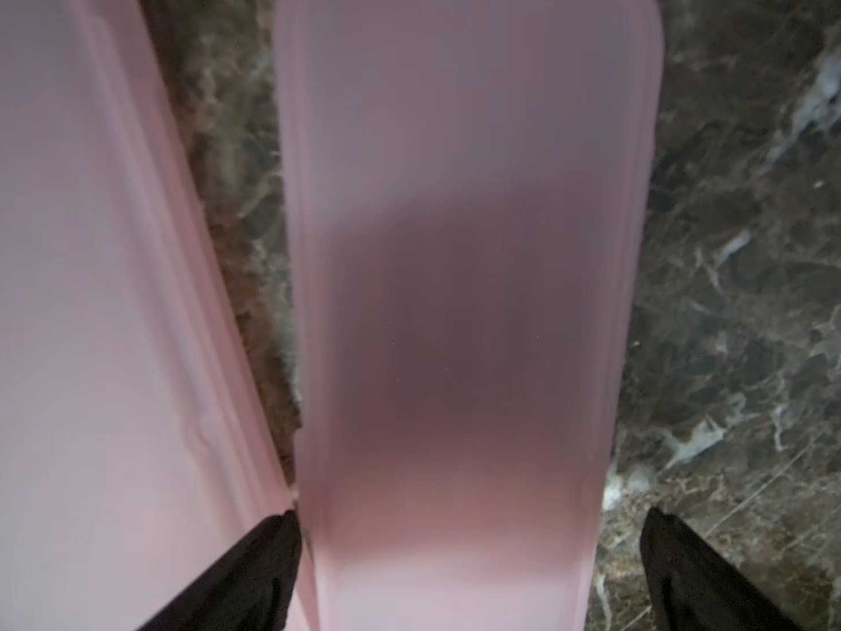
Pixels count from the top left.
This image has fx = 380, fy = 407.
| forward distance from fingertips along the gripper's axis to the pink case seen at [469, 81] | 0.04 m |
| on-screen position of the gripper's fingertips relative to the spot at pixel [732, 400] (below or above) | below |
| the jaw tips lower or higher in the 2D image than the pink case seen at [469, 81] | lower |
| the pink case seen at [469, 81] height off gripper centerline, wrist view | up 0.09 m |
